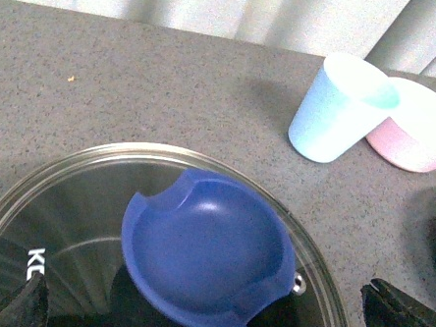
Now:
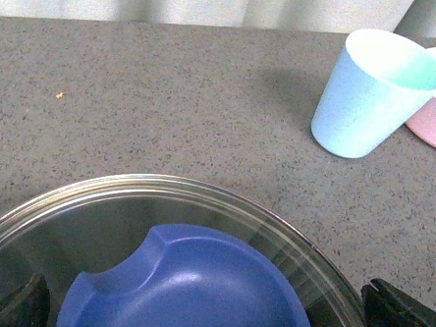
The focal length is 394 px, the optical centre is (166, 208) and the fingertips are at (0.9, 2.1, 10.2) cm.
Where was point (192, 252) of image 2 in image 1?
[210, 190]
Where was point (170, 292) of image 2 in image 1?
[194, 216]
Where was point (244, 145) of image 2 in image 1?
[230, 141]
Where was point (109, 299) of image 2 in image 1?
[156, 213]
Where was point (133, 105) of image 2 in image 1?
[135, 96]
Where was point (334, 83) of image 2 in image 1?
[311, 97]
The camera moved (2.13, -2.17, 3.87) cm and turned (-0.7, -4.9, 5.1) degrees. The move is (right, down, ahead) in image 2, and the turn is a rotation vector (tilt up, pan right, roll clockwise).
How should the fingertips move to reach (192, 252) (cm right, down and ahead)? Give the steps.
Match in image 1: (210, 190)
Lens distortion: small
With the camera's turn undone = (210, 190) rotated by (0.7, 4.9, -5.1) degrees = (243, 179)
Shift in y = 179 − 252 = -73 px
Pixels from centre = 179 − 208 = -29 px
Depth = (focal length × move down − pixels from centre × move ahead) ÷ shift = (394 × (-2.17) − (-29) × 3.87) ÷ (-73) = (-854.98 − (-112.23)) ÷ (-73) = -742.75 ÷ (-73) = 10.2 cm
Right of the camera = (x − centre x) × depth ÷ focal length = (192 − 166) × 10.2 ÷ 394 = 0.7 cm
Down from the camera = (y − centre y) × depth ÷ focal length = (252 − 208) × 10.2 ÷ 394 = 1.1 cm
Offset = (right, down, depth) − fingertips = (0.7, 1.1, 10.2) − (0.9, 2.1, 10.2) = (-0.2, -1.0, 0.0) cm
Between the fingers? maybe
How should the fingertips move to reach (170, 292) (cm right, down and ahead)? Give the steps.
Match in image 1: (194, 216)
Lens distortion: small
With the camera's turn undone = (194, 216) rotated by (0.7, 4.9, -5.1) degrees = (229, 207)
Shift in y = 207 − 292 = -85 px
Pixels from centre = 207 − 208 = -1 px
Depth = (focal length × move down − pixels from centre × move ahead) ÷ shift = (394 × (-2.17) − (-1) × 3.87) ÷ (-85) = (-854.98 − (-3.87)) ÷ (-85) = -851.11 ÷ (-85) = 10.0 cm
Right of the camera = (x − centre x) × depth ÷ focal length = (170 − 166) × 10.0 ÷ 394 = 0.1 cm
Down from the camera = (y − centre y) × depth ÷ focal length = (292 − 208) × 10.0 ÷ 394 = 2.1 cm
Offset = (right, down, depth) − fingertips = (0.1, 2.1, 10.0) − (0.9, 2.1, 10.2) = (-0.8, 0.0, -0.2) cm
Between the fingers? yes
